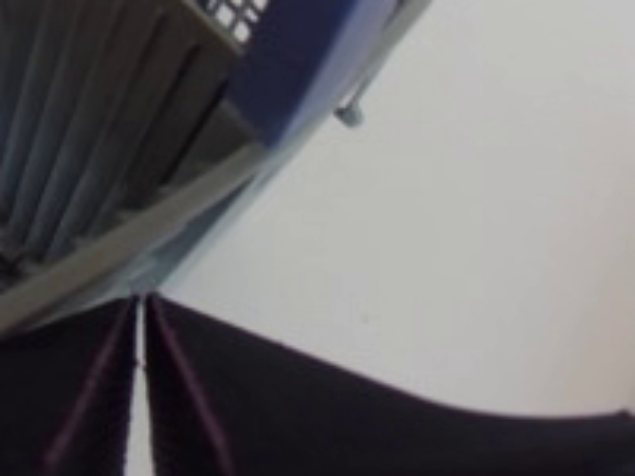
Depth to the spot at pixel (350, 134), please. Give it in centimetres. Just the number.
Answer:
27.8
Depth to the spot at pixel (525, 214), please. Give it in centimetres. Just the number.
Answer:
30.9
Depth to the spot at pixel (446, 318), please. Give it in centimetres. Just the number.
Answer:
26.1
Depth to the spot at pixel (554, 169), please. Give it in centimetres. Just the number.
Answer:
33.5
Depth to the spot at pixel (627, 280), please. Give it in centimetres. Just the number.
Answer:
32.7
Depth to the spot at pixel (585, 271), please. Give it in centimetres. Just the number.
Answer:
31.4
